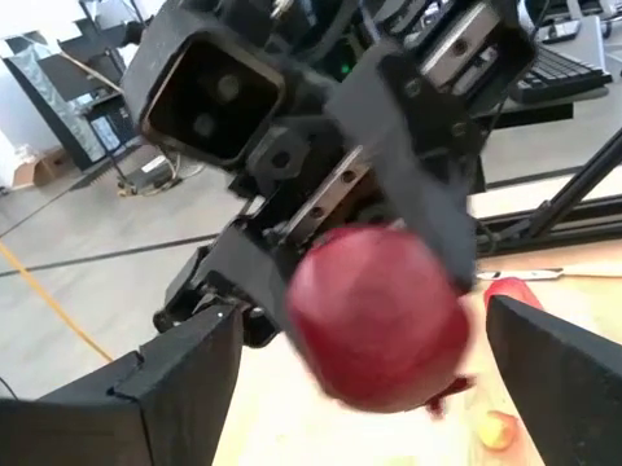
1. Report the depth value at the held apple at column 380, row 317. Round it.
Around 4 inches.
